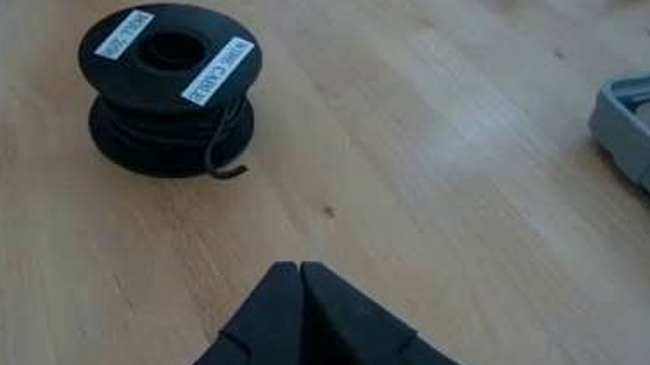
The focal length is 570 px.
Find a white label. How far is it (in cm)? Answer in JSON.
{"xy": [230, 56], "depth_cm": 21.0}
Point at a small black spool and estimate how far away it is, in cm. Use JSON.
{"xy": [168, 56], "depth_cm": 21.2}
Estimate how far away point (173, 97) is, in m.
0.192
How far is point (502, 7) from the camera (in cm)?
32.0
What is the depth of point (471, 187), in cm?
22.1
